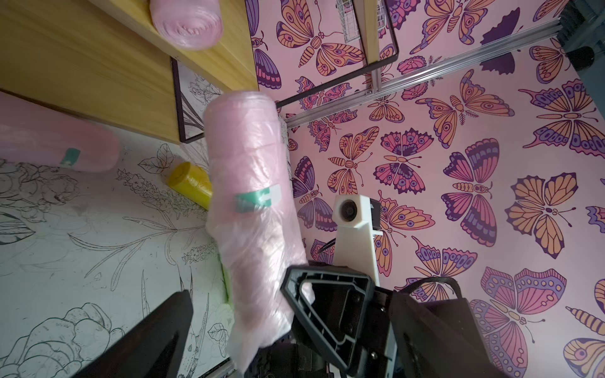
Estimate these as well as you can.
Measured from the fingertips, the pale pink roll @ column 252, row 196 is 5.4cm away.
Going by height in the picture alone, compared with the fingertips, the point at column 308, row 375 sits lower.
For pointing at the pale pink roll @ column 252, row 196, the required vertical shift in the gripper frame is up.
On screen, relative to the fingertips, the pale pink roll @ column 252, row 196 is higher.
